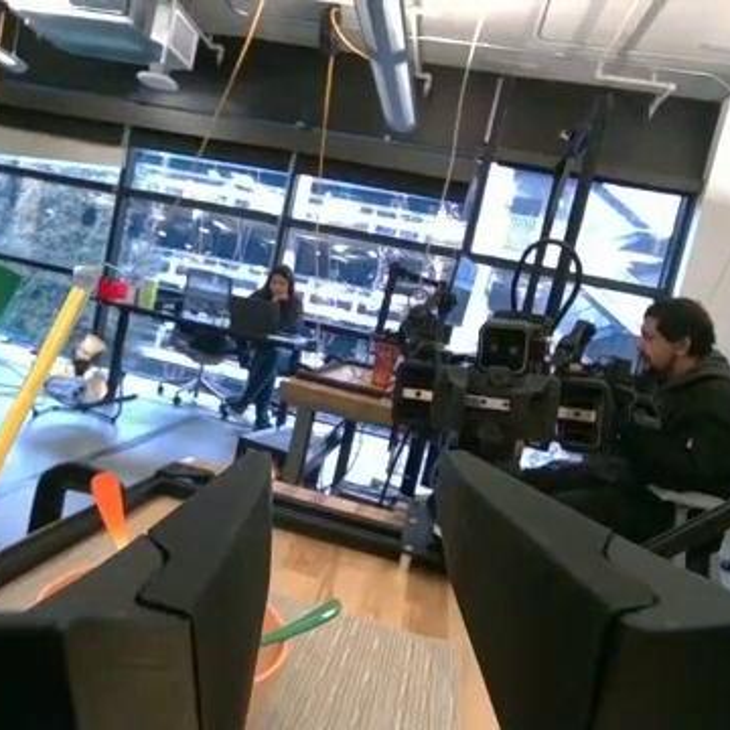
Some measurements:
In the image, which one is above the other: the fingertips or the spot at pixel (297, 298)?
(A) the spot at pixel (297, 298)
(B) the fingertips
(A)
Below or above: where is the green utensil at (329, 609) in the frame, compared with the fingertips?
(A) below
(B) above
(A)
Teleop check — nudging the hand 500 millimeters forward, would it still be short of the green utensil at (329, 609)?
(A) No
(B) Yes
(A)
